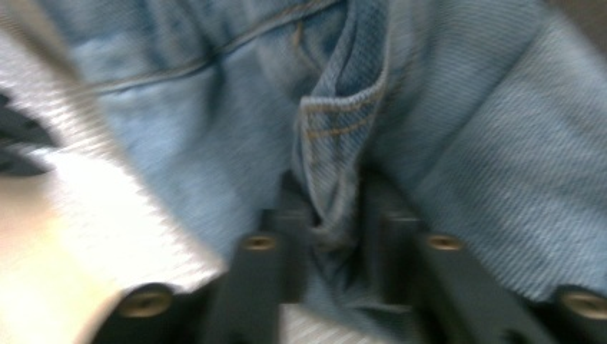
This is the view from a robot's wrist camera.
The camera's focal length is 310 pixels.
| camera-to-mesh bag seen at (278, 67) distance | Not in view |
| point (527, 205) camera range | 7.7 centimetres |
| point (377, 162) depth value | 9.0 centimetres |
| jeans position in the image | (464, 144) |
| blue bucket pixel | No blue bucket visible |
